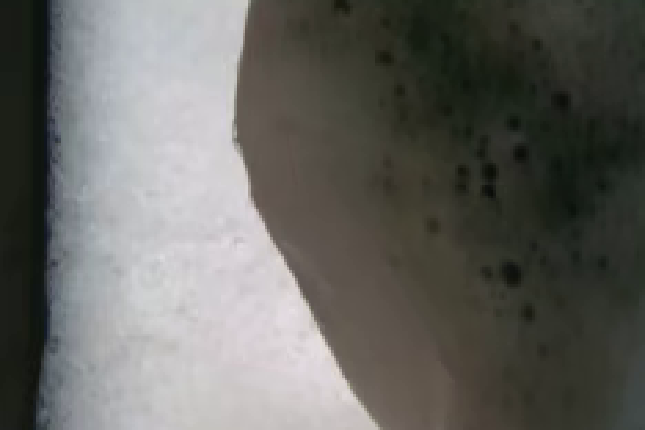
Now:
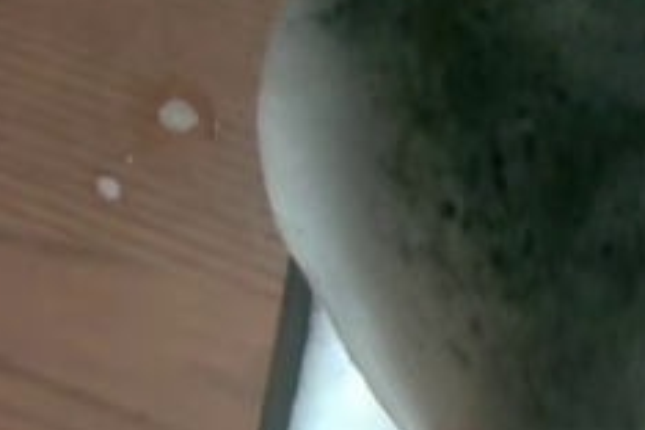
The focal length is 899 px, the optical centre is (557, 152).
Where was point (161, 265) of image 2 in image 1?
out of view
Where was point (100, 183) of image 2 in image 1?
out of view
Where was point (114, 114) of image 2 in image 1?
out of view
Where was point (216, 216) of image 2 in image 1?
out of view
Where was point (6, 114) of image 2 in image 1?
out of view
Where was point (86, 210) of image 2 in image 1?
out of view
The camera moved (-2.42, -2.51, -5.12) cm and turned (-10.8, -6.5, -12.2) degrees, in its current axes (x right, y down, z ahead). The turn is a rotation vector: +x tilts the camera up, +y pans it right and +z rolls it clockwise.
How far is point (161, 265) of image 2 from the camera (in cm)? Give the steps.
Same point in image 1: out of view, so can't triangulate
Depth ≈ 28.8 cm
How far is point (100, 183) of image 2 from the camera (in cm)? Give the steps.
Same point in image 1: out of view, so can't triangulate
Depth ≈ 27.8 cm
